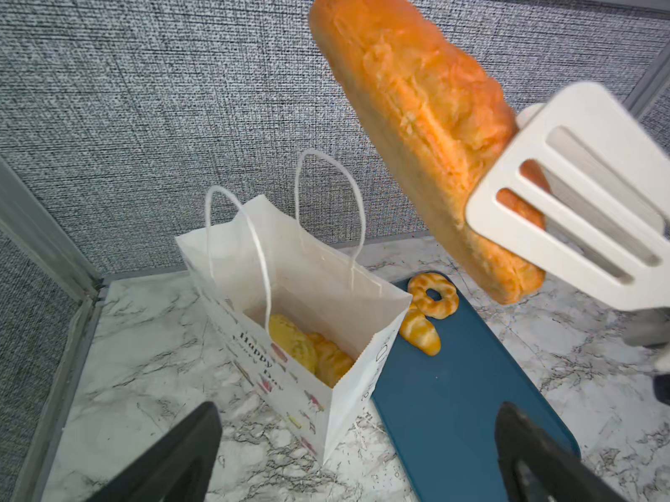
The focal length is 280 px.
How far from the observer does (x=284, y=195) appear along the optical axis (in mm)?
592

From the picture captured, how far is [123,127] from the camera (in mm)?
444

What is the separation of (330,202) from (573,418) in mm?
579

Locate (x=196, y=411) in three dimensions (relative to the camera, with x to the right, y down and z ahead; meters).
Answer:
(-0.043, 0.047, 0.090)

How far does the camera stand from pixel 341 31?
0.10m

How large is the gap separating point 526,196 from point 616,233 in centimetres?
3.9

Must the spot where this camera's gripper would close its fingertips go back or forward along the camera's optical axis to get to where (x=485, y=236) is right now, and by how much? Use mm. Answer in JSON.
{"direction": "forward", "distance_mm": 20}

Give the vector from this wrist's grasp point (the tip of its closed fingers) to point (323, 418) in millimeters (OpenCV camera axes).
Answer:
(-16, 91, 161)

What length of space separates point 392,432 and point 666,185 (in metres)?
0.43

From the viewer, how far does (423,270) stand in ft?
2.07

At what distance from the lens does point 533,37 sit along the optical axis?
0.48m

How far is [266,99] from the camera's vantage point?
1.517 ft

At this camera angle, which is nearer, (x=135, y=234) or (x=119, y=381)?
(x=119, y=381)

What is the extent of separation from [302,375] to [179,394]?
1.080 ft

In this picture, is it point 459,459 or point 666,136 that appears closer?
point 459,459

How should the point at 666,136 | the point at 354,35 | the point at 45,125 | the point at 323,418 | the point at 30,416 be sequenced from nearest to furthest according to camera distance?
the point at 354,35, the point at 323,418, the point at 45,125, the point at 30,416, the point at 666,136

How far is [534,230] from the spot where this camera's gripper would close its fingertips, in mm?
96

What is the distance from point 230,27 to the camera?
15.36 inches

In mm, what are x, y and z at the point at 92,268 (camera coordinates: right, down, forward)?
(-475, 33, 588)

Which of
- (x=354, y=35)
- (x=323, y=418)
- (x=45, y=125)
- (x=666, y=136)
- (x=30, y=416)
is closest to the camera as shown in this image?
(x=354, y=35)

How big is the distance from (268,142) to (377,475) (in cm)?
52.4

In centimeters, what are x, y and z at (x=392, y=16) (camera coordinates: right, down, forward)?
(2.1, -7.7, 9.9)

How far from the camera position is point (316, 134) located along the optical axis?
0.52 metres

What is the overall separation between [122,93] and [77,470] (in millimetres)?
476

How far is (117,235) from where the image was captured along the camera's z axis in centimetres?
56.3

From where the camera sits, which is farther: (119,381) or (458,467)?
(119,381)

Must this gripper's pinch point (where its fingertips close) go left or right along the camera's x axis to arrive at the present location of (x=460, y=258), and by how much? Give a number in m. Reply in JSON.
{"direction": "right", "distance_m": 0.058}
